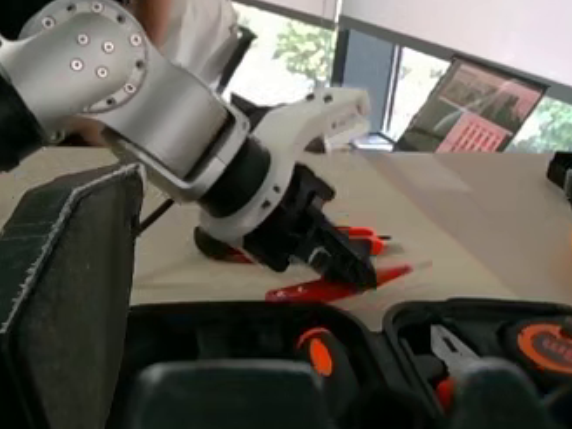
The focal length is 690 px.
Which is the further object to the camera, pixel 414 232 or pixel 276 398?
pixel 414 232

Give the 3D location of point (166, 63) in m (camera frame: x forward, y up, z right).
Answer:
(0.330, 0.073, -0.057)

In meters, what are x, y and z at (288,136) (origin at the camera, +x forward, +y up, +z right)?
(0.383, 0.044, 0.002)

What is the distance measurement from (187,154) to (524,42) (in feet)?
3.00

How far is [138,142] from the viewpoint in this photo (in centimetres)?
32.7

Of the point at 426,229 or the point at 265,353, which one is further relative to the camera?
the point at 426,229

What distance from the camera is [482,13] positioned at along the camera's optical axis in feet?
3.88

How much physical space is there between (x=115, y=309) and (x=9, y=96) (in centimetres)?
23.6

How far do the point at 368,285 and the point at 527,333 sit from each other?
10.4 centimetres

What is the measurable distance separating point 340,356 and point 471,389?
30.5 cm

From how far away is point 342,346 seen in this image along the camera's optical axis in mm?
367

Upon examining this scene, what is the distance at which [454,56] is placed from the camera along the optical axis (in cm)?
126.8

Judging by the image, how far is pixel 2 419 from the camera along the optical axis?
62 millimetres

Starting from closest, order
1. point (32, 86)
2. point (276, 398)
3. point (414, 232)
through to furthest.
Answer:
1. point (276, 398)
2. point (32, 86)
3. point (414, 232)

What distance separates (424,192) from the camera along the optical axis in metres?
0.70

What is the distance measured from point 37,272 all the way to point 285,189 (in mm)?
315

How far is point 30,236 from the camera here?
0.07m

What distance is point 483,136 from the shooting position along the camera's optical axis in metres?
1.11

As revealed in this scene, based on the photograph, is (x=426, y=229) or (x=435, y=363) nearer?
(x=435, y=363)

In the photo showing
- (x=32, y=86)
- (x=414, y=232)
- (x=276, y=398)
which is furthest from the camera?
(x=414, y=232)

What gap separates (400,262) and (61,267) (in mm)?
480

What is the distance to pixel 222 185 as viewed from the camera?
0.36 m

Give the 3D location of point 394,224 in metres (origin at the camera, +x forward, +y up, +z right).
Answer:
(0.610, -0.008, 0.097)
